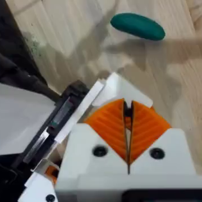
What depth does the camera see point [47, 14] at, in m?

0.372 meters

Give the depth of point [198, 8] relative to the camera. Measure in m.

0.320 meters

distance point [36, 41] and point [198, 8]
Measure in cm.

28.9 centimeters

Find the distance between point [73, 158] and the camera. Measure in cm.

11.7 centimeters

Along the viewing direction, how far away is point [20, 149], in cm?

19.7 centimeters

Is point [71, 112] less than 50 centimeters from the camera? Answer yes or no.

yes

